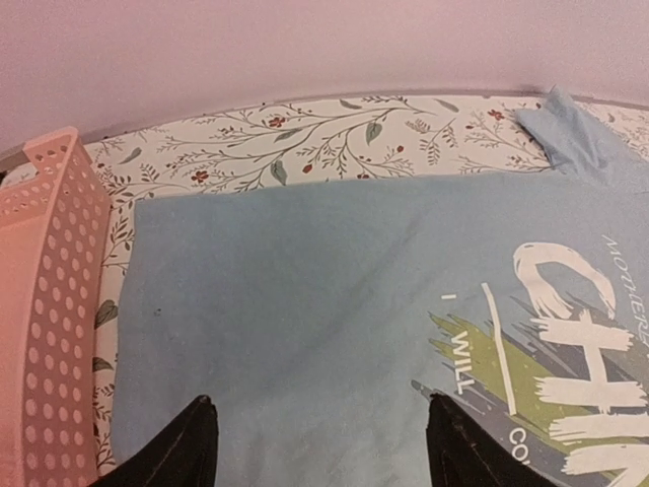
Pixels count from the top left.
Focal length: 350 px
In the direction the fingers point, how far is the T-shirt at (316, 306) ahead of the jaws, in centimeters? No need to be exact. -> 12
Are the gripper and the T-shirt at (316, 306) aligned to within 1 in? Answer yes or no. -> no
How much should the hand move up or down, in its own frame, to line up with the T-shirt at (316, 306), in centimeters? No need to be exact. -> 5 down
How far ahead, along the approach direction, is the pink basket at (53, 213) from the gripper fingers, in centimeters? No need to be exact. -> 11
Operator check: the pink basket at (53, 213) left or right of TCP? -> left
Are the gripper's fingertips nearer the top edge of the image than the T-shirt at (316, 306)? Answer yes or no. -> no
